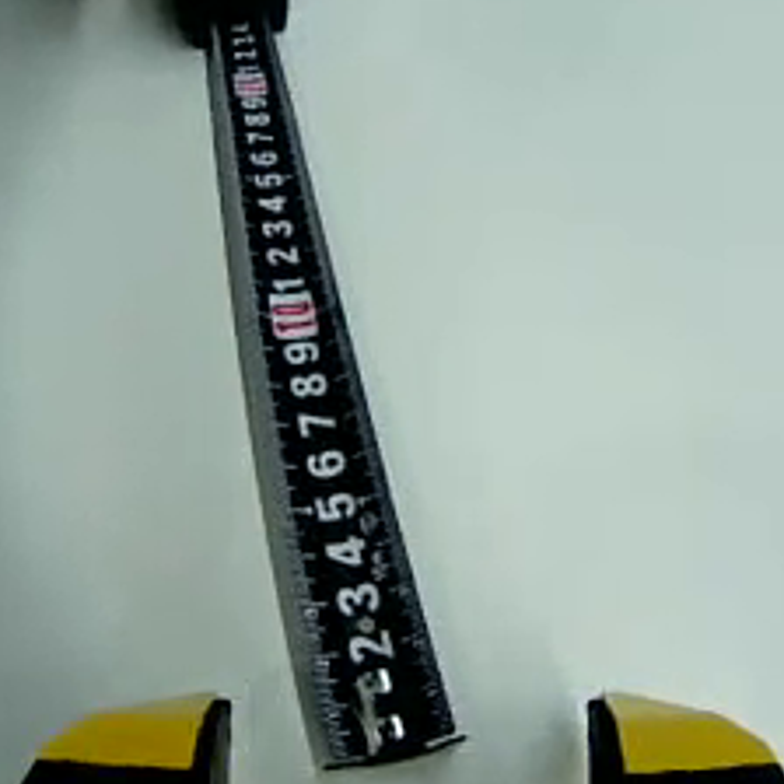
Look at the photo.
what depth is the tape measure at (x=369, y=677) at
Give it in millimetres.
129 mm

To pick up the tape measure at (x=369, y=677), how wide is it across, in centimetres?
2.6 cm

